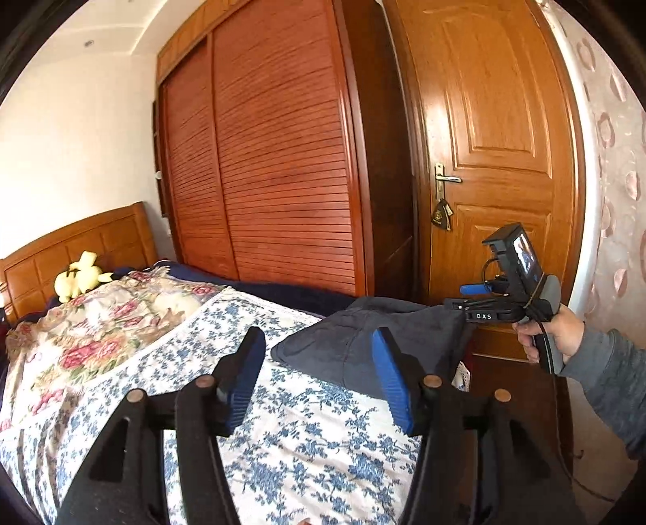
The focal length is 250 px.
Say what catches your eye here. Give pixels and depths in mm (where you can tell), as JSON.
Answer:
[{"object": "rose-patterned quilt", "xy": [100, 324]}, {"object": "dark grey garment", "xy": [326, 349], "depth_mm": 479}, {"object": "blue-flowered cover", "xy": [193, 364], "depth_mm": 584}, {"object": "yellow plush toy", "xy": [80, 277]}, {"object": "slatted wardrobe", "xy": [282, 182], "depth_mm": 837}, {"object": "wooden door", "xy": [497, 161], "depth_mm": 841}]

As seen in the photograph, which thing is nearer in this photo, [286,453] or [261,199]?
[286,453]

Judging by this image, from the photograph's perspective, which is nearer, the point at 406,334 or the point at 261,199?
the point at 406,334

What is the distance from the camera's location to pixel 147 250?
1570 millimetres

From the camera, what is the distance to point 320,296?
784 mm

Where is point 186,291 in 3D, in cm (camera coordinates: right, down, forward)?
(-57.3, 11.8, 93.0)

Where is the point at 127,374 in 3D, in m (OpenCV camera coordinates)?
(-0.591, 0.336, 0.521)

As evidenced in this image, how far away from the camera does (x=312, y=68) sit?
0.616 metres

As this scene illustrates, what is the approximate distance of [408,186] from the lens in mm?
1034

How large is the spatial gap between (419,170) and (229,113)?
897 millimetres

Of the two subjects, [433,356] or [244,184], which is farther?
[244,184]

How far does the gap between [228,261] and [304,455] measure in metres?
1.029

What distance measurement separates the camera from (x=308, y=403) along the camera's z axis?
17.77 inches

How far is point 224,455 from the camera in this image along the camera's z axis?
0.332 metres

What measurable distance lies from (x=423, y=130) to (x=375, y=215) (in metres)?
0.629

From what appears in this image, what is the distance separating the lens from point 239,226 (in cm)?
105.2

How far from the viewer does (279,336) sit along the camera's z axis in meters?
0.660

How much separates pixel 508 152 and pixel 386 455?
3.898ft
